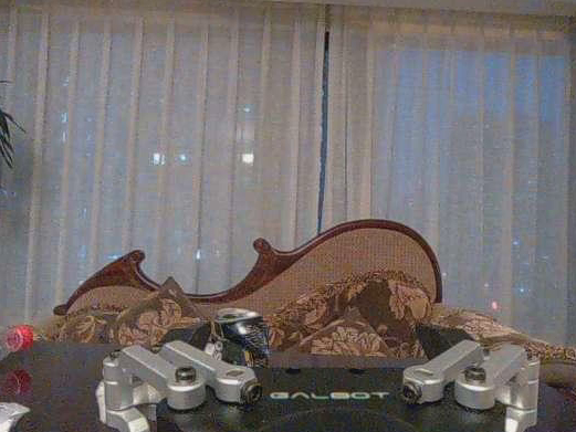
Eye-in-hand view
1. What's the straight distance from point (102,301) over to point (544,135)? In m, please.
Approximately 2.64 m.
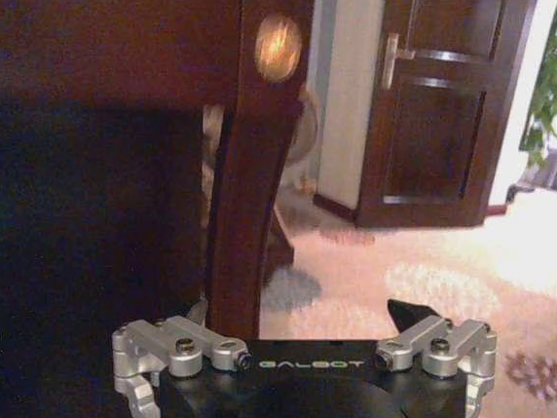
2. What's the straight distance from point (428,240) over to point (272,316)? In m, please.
Approximately 1.18 m.
